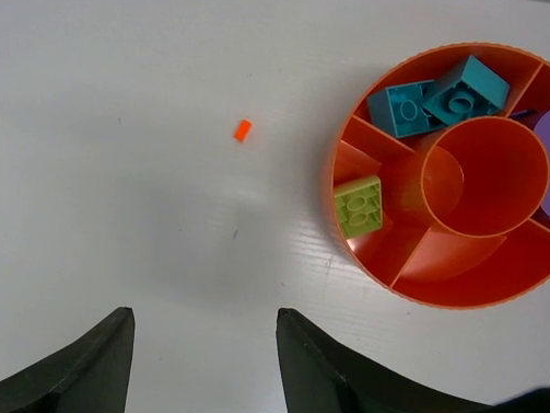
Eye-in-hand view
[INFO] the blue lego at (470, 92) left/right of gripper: right
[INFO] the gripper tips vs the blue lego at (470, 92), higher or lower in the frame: lower
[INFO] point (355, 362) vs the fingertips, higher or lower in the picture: lower
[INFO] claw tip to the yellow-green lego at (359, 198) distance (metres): 0.16
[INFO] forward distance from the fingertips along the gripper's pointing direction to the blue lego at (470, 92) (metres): 0.15
